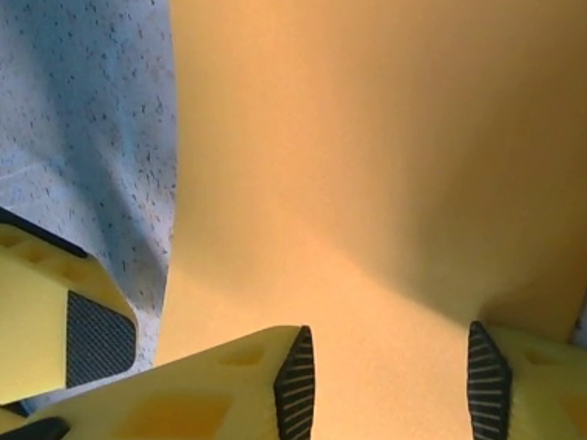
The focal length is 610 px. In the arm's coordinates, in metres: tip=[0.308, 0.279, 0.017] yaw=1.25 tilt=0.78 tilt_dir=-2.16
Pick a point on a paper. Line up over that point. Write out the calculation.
Paper: at (428, 33)
Going straight down, the gripper lands at: (433, 328)
Error right in the picture ≈ 0.000 m
Error up in the picture ≈ 0.048 m
Picture right, in the arm's axes = (cos(yaw), sin(yaw)) = (cos(1.25), sin(1.25)) = (0.315, 0.949)
Picture up, in the arm's axes = (-sin(yaw), cos(yaw)) = (-0.949, 0.315)
Move = error right × picture right + error up × picture up = 0.000 × (0.315, 0.949) + 0.048 × (-0.949, 0.315) = (-0.046, 0.015) m
Target = tip + move = (0.308, 0.279) + (-0.046, 0.015) = (0.262, 0.294) m
Length of the move = √((-0.046)² + 0.015²) = 0.048 m
Lined up already (within 0.02 m)? 0.048 ≥ 0.02, so no
